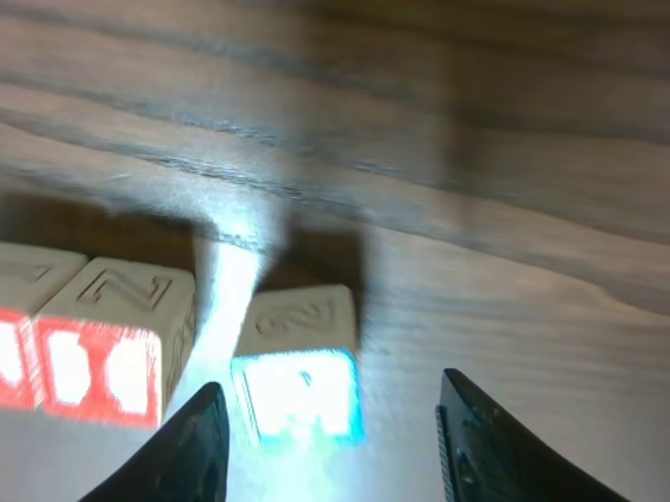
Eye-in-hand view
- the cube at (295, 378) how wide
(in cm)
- 2.9 cm.
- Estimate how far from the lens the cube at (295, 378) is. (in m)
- 0.107 m.
